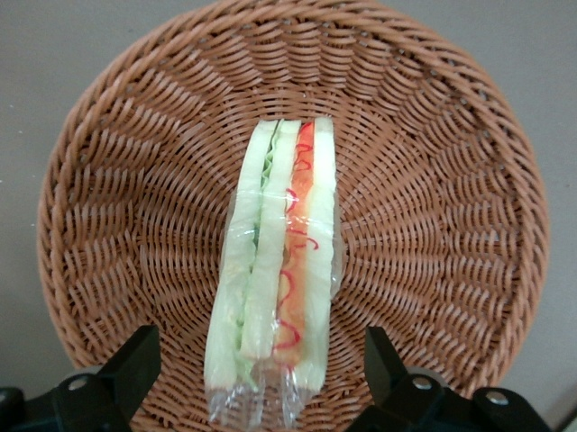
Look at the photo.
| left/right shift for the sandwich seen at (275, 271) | Right 0.5 cm |
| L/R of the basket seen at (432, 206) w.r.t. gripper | Right |
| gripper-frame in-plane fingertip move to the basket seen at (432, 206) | Right 11.0 cm; up 4.9 cm |
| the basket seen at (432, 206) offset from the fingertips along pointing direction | 8.5 cm |
